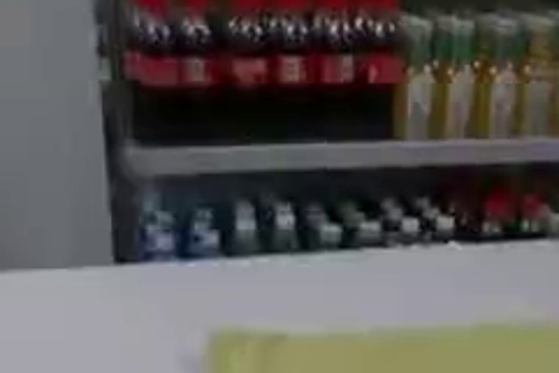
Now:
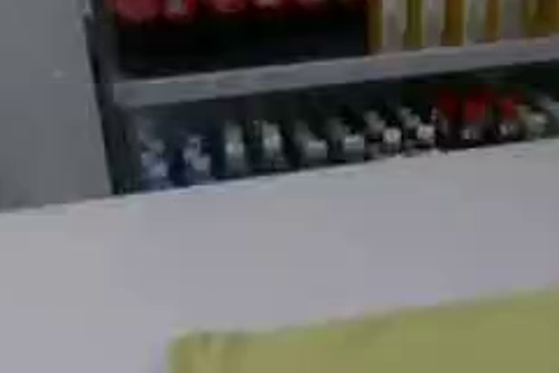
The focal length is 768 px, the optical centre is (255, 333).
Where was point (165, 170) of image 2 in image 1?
[172, 243]
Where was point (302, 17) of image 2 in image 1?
[325, 97]
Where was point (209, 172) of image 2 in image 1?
[218, 248]
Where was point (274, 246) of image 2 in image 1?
[308, 335]
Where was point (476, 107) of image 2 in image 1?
[497, 203]
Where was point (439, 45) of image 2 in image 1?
[463, 136]
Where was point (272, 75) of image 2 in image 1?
[291, 153]
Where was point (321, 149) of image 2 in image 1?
[335, 233]
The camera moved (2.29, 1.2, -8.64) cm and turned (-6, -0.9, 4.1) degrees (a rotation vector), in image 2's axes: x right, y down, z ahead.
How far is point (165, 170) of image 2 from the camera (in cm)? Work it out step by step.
Match in image 1: (172, 243)
Lens distortion: small
Corrected for the turn = (172, 243) rotated by (6, 0.9, -4.1) degrees = (174, 166)
Shift in x = 174 - 165 = 9 px, too small to triangulate
Estimated depth: about 140.2 cm
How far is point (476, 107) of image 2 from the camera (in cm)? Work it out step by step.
Match in image 1: (497, 203)
Lens distortion: small
Corrected for the turn = (497, 203) rotated by (6, 0.9, -4.1) degrees = (503, 99)
Shift in x = 503 - 476 = 27 px
Pixels from centre = 503 - 255 = 248 px
Depth = (focal length * move right - pixels from centre * move ahead) / shift = (768 * 2.29 - 248 * (-8.64)) / 27 = (1758.72 - (-2142.72)) / 27 = 3901.44 / 27 = 144.5 cm
